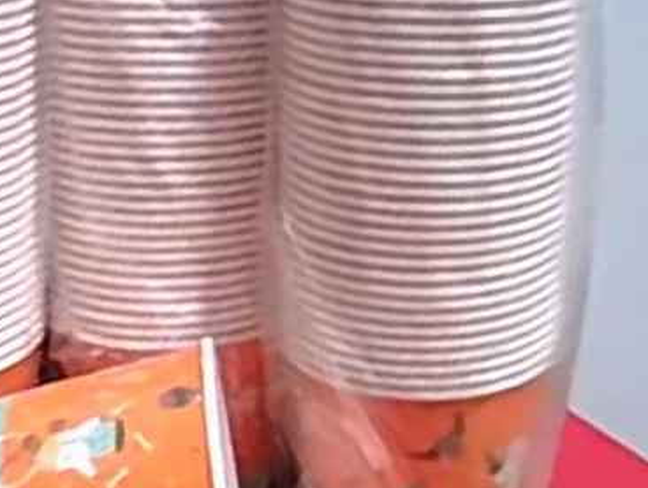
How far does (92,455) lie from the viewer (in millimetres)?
670

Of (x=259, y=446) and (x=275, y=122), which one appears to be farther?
(x=259, y=446)

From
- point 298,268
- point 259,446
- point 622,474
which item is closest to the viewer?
point 298,268

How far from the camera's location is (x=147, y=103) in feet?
2.457

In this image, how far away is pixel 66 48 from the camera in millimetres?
750

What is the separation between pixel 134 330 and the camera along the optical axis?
78.4cm

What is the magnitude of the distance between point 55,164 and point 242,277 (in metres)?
0.126

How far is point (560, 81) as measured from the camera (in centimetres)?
70.0

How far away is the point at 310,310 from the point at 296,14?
0.163 meters

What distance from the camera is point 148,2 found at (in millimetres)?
734

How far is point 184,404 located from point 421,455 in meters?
0.150

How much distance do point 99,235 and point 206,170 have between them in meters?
0.077

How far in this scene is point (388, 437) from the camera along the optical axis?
0.745m

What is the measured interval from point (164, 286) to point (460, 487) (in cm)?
20.6

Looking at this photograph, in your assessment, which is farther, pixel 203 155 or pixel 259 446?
pixel 259 446

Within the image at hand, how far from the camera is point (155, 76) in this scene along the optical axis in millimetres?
743

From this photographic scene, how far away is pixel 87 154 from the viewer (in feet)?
2.506

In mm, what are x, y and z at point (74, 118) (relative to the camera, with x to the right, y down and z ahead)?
(-143, -72, 760)

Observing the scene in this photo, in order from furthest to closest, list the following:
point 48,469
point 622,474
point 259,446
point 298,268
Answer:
point 622,474 → point 259,446 → point 298,268 → point 48,469

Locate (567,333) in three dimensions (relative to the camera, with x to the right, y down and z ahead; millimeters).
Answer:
(143, 52, 776)

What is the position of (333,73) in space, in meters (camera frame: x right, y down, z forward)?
(0.005, -0.091, 0.703)

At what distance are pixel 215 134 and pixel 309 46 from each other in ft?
0.254

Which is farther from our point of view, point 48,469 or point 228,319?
point 228,319
